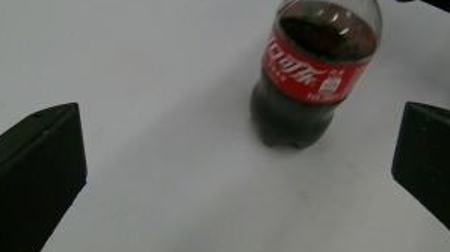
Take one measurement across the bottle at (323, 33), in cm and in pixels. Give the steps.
True span ≈ 6.1 cm
Opposite edges: (276, 19), (375, 49)
Span in pixels = √((375 - 276)² + (49 - 19)²) = 103 px
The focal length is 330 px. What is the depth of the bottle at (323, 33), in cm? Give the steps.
Distance from the camera = focal length · true span / span in pixels = 330 · 6.1 / 103 = 19.5 cm
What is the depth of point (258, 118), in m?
0.25
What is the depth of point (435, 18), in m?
0.39
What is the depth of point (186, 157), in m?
0.24
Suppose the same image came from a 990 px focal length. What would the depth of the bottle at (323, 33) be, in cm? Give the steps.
Distance from the camera = focal length · true span / span in pixels = 990 · 6.1 / 103 = 58.6 cm
